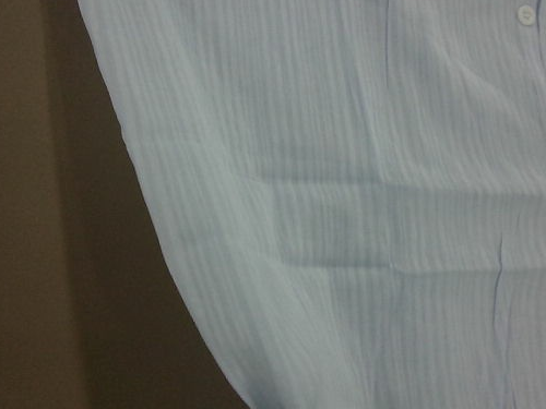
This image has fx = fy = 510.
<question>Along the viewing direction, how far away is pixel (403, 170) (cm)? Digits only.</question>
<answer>25.9</answer>
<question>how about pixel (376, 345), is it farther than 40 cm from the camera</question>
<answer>No</answer>
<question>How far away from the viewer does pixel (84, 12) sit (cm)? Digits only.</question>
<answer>23.4</answer>
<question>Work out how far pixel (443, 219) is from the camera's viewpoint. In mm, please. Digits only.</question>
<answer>259</answer>
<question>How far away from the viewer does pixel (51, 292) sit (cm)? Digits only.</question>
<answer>21.5</answer>
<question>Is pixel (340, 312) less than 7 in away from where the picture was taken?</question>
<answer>No</answer>
